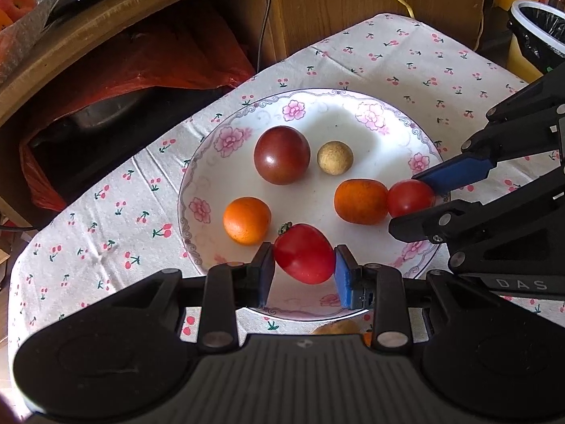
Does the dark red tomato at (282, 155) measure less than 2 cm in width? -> No.
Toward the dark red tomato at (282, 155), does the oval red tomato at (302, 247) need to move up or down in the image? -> Up.
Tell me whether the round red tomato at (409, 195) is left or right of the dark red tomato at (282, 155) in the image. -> Right.
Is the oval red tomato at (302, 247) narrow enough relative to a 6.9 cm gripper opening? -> Yes.
